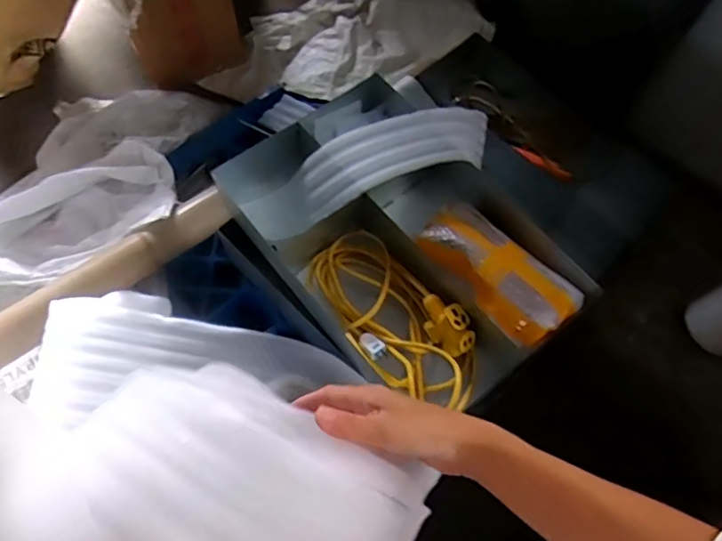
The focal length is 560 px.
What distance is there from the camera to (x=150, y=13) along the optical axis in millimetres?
1443

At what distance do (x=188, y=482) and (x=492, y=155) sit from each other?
3.529 ft

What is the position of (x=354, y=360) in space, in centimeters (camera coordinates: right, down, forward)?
(-1.2, 15.8, 98.6)

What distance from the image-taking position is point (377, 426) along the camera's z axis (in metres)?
0.393

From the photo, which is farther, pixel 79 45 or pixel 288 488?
pixel 79 45

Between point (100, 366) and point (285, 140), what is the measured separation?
1.698 ft

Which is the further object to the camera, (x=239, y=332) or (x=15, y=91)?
(x=15, y=91)

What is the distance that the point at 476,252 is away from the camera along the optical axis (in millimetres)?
962

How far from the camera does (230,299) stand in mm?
1294

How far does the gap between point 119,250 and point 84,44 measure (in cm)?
94.7

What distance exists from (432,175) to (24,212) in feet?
3.035

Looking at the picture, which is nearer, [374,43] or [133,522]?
[133,522]

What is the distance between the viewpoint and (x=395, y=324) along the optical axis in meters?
0.994

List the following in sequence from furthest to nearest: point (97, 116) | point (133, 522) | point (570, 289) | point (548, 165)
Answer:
point (97, 116), point (548, 165), point (570, 289), point (133, 522)

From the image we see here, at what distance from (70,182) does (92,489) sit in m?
1.095

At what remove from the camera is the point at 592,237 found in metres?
1.322

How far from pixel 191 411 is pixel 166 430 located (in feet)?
0.072

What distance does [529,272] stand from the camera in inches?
37.65

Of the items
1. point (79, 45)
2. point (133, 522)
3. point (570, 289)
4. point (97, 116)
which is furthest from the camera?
point (79, 45)

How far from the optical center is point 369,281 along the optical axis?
1.013 m

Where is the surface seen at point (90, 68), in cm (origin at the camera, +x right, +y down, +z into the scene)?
(-85.6, -64.0, 178.4)

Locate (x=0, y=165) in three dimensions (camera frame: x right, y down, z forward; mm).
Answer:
(-1057, -306, 1653)

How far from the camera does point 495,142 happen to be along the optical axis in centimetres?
126.3
